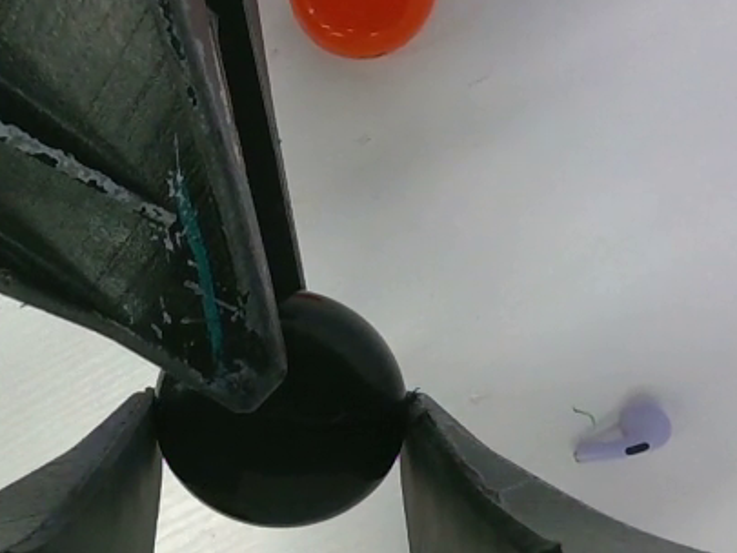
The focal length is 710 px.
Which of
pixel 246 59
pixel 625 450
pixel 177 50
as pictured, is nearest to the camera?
pixel 177 50

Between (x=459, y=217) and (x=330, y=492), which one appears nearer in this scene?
(x=330, y=492)

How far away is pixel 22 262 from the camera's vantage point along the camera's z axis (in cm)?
10.3

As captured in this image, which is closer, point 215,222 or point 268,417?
point 215,222

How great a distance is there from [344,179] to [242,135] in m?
0.125

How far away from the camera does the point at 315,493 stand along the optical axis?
13.3 centimetres

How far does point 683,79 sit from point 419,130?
9.0cm

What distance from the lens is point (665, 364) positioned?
0.257m

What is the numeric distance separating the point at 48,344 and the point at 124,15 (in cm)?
19.0

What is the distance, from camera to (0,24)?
0.089 meters

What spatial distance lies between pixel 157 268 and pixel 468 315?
0.534ft

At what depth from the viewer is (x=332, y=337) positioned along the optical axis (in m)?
0.127

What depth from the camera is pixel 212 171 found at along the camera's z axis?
0.100 metres

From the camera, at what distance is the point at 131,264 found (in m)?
0.106

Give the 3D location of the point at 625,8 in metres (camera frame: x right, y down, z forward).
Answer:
(0.086, -0.090, 0.256)

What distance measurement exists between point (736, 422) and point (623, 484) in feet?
0.145

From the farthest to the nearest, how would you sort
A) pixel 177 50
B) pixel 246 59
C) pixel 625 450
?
pixel 625 450 > pixel 246 59 > pixel 177 50

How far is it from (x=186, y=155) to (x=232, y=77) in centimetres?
3.1

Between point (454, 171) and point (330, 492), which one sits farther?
point (454, 171)

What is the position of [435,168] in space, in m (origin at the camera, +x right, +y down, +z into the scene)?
(0.023, -0.037, 0.253)

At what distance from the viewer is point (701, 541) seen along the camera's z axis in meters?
0.258

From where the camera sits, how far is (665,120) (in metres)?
0.256

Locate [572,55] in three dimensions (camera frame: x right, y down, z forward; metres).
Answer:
(0.068, -0.075, 0.255)
